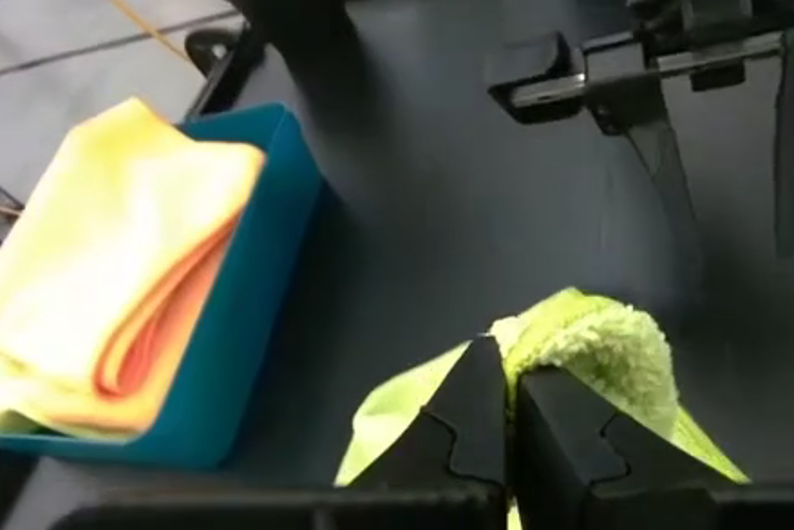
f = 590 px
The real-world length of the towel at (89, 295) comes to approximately 215 mm.
